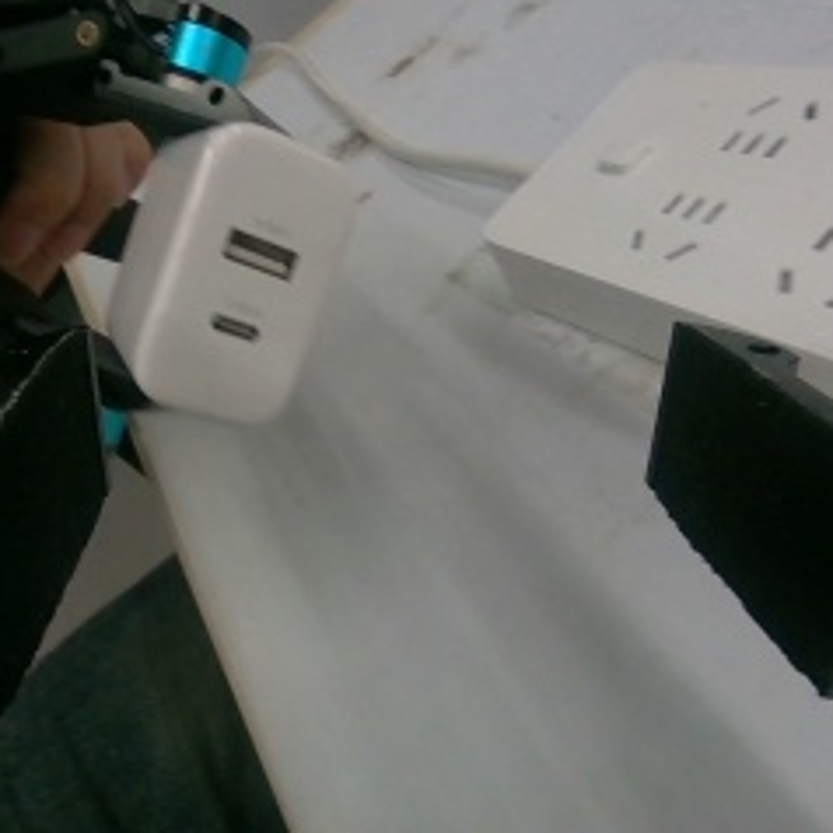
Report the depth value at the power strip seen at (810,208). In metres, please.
I'd estimate 0.184 metres.
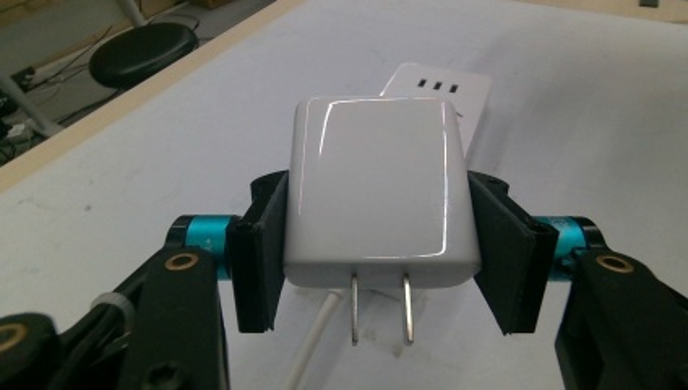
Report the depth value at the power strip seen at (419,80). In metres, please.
I'd estimate 0.316 metres.
